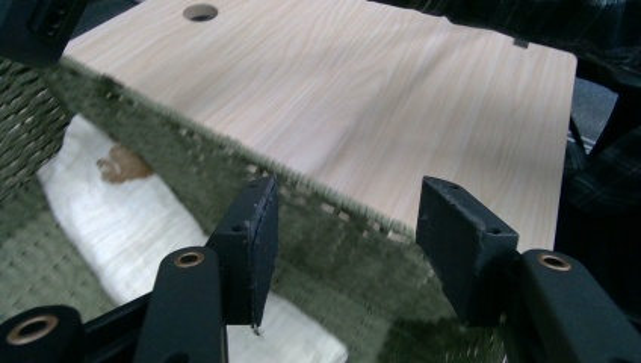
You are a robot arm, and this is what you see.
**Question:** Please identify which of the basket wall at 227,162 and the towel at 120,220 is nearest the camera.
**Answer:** The basket wall is closer to the camera.

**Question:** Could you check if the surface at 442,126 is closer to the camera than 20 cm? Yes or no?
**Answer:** no

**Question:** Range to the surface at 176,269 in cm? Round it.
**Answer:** The surface at 176,269 sits about 6 cm away.

